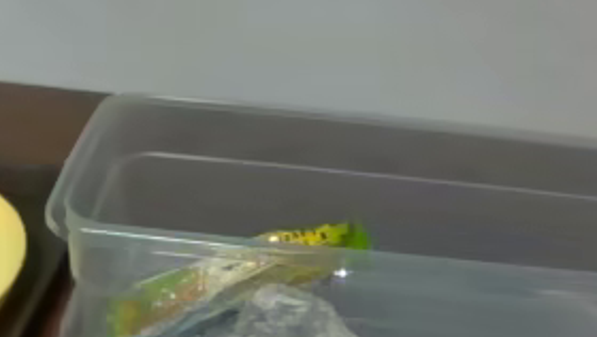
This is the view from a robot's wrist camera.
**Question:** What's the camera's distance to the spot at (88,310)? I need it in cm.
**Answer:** That's 28.7 cm.

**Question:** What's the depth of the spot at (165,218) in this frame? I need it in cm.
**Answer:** 37.7 cm.

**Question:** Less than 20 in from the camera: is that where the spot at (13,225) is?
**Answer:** yes

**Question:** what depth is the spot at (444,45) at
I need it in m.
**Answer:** The spot at (444,45) sits about 0.588 m away.

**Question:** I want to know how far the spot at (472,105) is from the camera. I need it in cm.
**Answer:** Its depth is about 61.2 cm.

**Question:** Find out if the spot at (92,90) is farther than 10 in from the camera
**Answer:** yes

